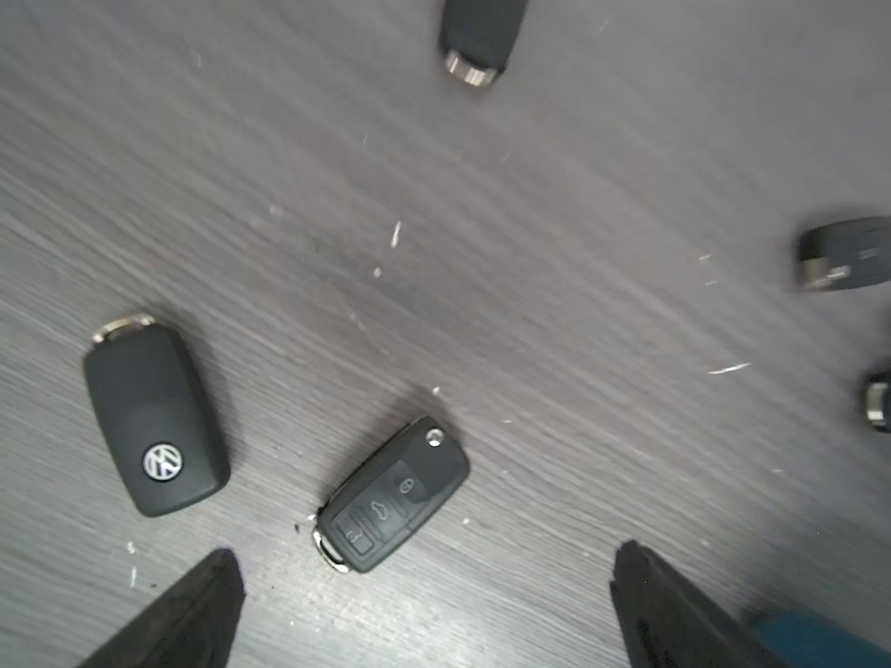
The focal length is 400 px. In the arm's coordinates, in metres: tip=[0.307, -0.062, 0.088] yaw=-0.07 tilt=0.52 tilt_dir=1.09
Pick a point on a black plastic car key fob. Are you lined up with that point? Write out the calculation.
Black plastic car key fob: at (147, 394)
Going straight down, the gripper lands at: (384, 484)
Offset right in the picture ≈ -0.085 m
Offset up in the picture ≈ 0.035 m
Picture right, in the arm's axes = (cos(yaw), sin(yaw)) = (cos(-0.07), sin(-0.07)) = (0.998, -0.070)
Picture up, in the arm's axes = (-sin(yaw), cos(yaw)) = (0.070, 0.998)
Move = offset right × picture right + offset up × picture up = -0.085 × (0.998, -0.070) + 0.035 × (0.070, 0.998) = (-0.082, 0.041) m
Target = tip + move = (0.307, -0.062) + (-0.082, 0.041) = (0.225, -0.021) m
Distance to move = √((-0.082)² + 0.041²) = 0.092 m
Lined up (within 0.02 m)? 0.092 ≥ 0.02, so no
